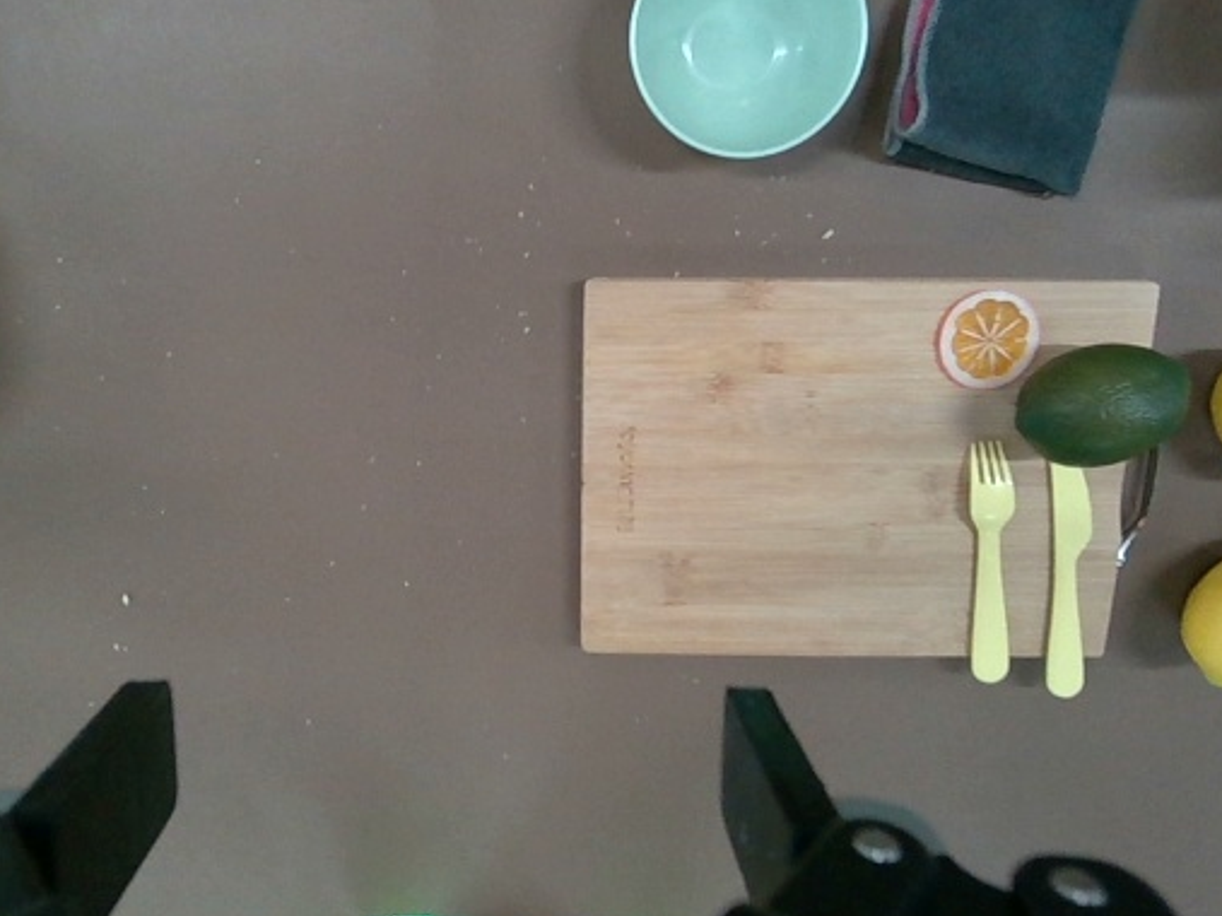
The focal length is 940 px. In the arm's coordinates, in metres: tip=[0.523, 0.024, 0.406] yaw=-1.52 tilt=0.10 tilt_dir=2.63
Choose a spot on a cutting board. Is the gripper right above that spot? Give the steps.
Cutting board: pixel (779, 432)
Going straight down, the gripper lands at: (530, 333)
Gap right in the image: about 0.148 m
Gap up in the image: about -0.059 m
Image right, in the arm's axes = (cos(yaw), sin(yaw)) = (cos(-1.52), sin(-1.52)) = (0.051, -0.999)
Image up, in the arm's axes = (-sin(yaw), cos(yaw)) = (0.999, 0.051)
Move = gap right * image right + gap up * image up = 0.148 * (0.051, -0.999) + (-0.059) * (0.999, 0.051) = (-0.051, -0.151) m
Target = tip + move = (0.523, 0.024) + (-0.051, -0.151) = (0.472, -0.127) m
Distance to move = sqrt((-0.051)^2 + (-0.151)^2) = 0.159 m
Lined up (within 0.02 m)? 0.159 >= 0.02, so no
